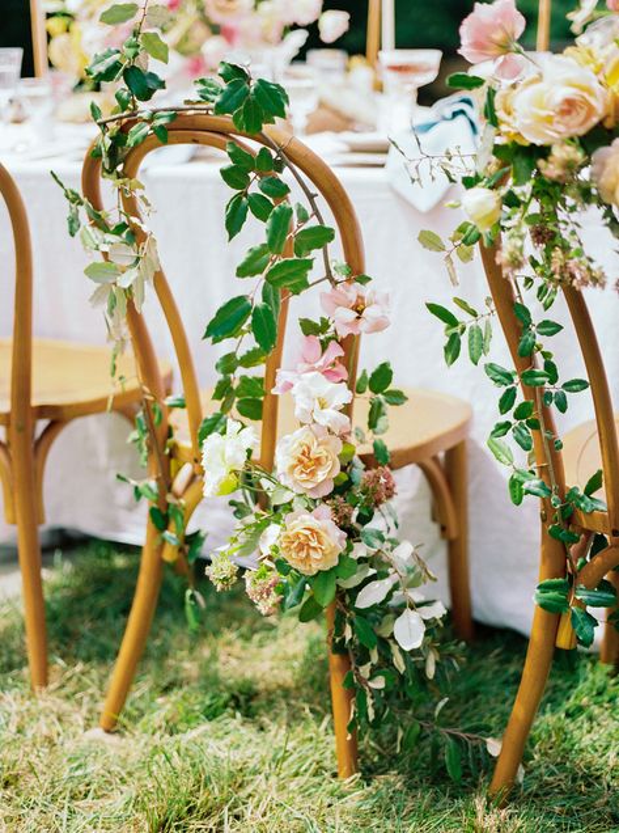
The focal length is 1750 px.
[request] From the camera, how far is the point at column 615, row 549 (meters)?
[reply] I'd say 2.09 meters.
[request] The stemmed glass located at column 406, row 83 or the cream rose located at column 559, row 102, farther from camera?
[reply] I think the stemmed glass.
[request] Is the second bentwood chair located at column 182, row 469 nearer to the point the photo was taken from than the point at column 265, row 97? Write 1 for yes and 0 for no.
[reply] 0
